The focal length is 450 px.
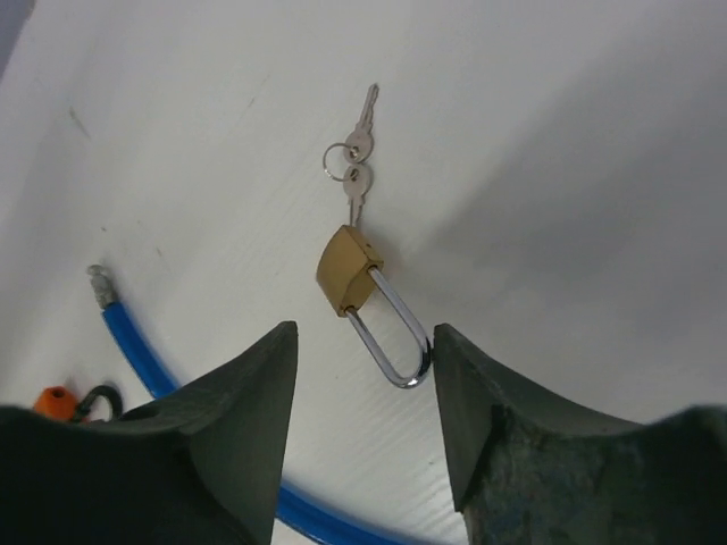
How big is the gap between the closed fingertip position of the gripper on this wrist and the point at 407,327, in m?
0.041

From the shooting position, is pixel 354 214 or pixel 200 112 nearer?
pixel 354 214

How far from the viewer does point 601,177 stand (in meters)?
0.152

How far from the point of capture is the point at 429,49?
7.21 inches

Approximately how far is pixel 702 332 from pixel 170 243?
0.843 feet

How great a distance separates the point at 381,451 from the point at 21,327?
331mm

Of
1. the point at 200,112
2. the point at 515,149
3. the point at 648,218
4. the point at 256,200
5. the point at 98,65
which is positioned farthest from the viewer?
the point at 98,65

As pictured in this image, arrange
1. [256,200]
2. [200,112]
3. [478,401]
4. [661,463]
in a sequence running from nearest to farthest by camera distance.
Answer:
[661,463]
[478,401]
[256,200]
[200,112]

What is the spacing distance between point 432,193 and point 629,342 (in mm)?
90

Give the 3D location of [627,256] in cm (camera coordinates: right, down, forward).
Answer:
(8.7, -0.7, 14.8)

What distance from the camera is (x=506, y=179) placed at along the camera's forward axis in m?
0.168

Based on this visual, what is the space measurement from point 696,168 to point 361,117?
12.8 cm

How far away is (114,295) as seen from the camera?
28.6 cm

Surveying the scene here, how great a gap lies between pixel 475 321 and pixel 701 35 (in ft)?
0.386

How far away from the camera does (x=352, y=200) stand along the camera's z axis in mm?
200

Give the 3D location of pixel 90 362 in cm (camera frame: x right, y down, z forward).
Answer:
(-19.1, 5.9, 30.4)

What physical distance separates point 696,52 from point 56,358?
0.406 m

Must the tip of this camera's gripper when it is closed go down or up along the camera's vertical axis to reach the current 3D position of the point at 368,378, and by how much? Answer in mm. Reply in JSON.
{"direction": "down", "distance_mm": 26}

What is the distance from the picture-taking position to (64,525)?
0.127ft

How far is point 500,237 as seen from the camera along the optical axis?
0.552 feet

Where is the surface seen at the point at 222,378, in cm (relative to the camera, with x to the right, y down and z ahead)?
(-3.1, 2.1, 9.4)

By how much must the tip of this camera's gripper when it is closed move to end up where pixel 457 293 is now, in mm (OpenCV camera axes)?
(36, -12, 27)

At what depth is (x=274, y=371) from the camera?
10.4 cm

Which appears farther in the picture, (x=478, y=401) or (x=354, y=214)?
(x=354, y=214)

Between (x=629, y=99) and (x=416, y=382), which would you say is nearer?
(x=629, y=99)

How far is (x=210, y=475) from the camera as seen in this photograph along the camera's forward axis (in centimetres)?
6.3

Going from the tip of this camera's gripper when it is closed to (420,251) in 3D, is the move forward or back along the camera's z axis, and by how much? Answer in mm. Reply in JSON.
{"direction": "forward", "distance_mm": 35}
